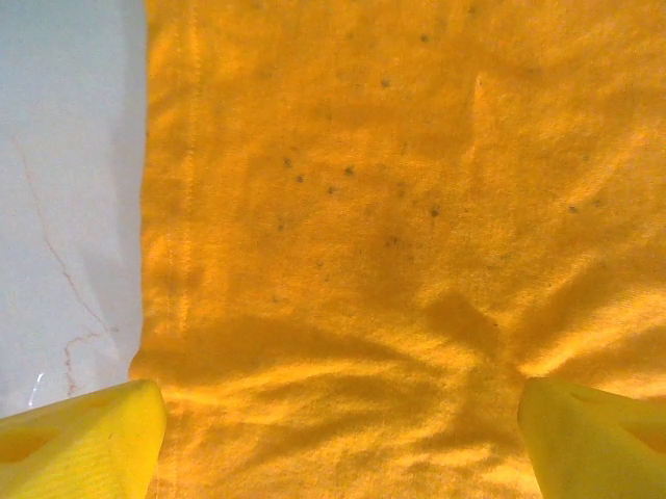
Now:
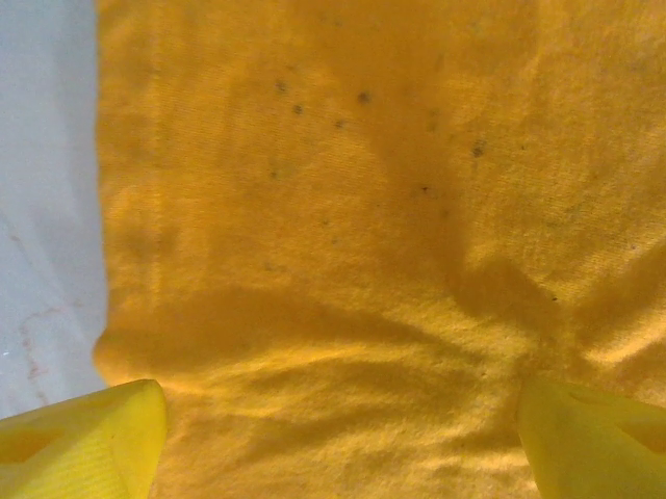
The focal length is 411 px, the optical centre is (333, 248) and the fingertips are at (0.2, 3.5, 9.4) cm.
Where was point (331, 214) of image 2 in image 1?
[324, 258]
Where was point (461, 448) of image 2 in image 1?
[429, 447]
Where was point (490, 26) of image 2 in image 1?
[440, 124]
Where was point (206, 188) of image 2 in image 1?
[227, 237]
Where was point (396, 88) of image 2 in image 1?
[373, 166]
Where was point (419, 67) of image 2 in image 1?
[389, 150]
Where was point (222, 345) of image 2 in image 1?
[235, 363]
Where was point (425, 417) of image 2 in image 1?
[399, 421]
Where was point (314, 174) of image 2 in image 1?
[312, 227]
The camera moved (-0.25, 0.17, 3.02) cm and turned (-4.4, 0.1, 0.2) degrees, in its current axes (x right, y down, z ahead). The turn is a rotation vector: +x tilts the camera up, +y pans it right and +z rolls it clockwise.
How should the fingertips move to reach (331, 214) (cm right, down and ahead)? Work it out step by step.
In image 1: (324, 258)
Lens distortion: small, but the parallax is too slight for a reliable depth
Estimated depth: about 10.4 cm
Right of the camera = (x - centre x) * depth / focal length = (331 - 333) * 10.4 / 411 = -0.1 cm
Down from the camera = (y - centre y) * depth / focal length = (214 - 248) * 10.4 / 411 = -0.9 cm
From the fingertips = (right, down, depth) - fingertips = (-0.1, -0.9, 10.4) - (0.2, 3.5, 9.4) = (-0.3, -4.4, 1.0) cm
Between the fingers? no
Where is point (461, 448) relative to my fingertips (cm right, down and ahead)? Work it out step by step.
In image 1: (429, 447)
Lens distortion: small
Corrected for the turn = (429, 447) rotated by (4.4, -0.1, -0.2) degrees = (426, 409)
Parallax in y = 409 - 448 = -39 px
Pixels from centre = 409 - 248 = 161 px
Depth = (focal length * move down - pixels from centre * move ahead) / parallax = (411 * 0.17 - 161 * 3.02) / (-39) = (69.87 - 486.22) / (-39) = -416.35 / (-39) = 10.7 cm
Right of the camera = (x - centre x) * depth / focal length = (461 - 333) * 10.7 / 411 = 3.3 cm
Down from the camera = (y - centre y) * depth / focal length = (448 - 248) * 10.7 / 411 = 5.2 cm
From the fingertips = (right, down, depth) - fingertips = (3.3, 5.2, 10.7) - (0.2, 3.5, 9.4) = (3.1, 1.7, 1.3) cm
Between the fingers? no
